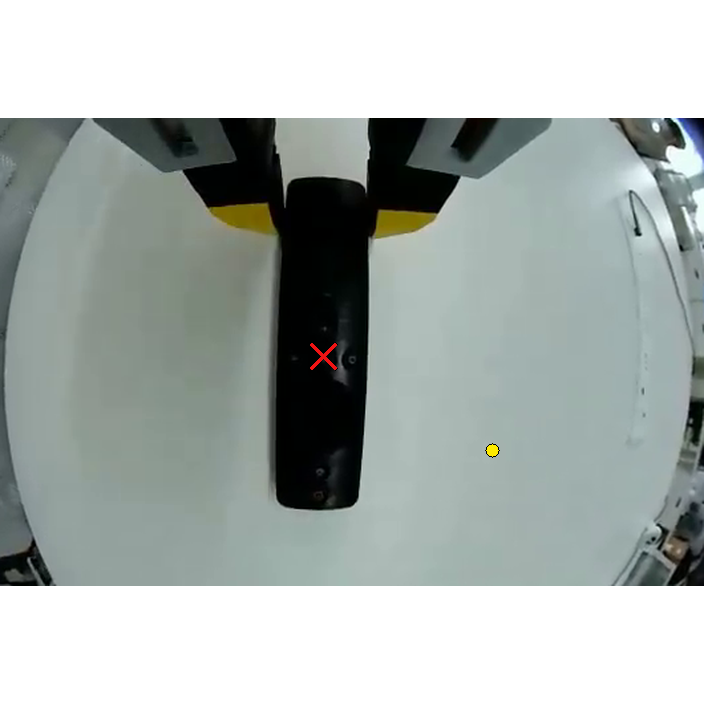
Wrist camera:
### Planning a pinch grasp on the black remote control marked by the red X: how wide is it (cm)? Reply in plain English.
Probably around 3.5 cm.

